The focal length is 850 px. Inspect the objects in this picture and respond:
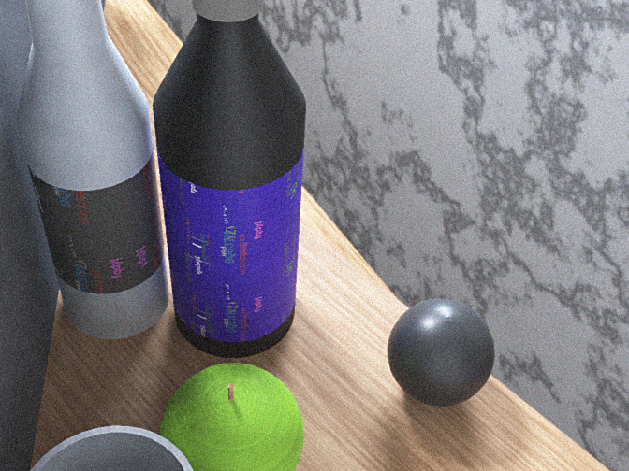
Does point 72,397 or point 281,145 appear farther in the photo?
point 72,397

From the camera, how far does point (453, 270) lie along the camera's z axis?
1.122 m

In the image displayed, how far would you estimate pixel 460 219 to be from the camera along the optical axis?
106.5 cm

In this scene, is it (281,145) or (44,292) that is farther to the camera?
(44,292)

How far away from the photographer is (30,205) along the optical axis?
43.7cm

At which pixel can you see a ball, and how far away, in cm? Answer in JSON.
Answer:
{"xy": [441, 352], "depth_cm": 42.3}

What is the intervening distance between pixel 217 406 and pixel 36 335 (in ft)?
0.394

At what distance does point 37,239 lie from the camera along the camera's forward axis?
45.2cm

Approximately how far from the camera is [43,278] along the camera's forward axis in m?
0.463

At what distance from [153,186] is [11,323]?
3.73 inches

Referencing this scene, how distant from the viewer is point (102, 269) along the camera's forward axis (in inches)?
17.24

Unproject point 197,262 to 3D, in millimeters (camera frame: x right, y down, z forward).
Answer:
(-58, 13, 422)

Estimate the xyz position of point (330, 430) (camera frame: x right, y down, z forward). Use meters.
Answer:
(0.009, 0.103, 0.447)

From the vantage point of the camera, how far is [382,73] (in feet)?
3.624

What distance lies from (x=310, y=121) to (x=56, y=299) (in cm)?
88.5

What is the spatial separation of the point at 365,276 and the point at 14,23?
0.798 ft

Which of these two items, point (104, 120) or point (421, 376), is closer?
point (104, 120)

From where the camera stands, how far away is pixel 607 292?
87.1 centimetres
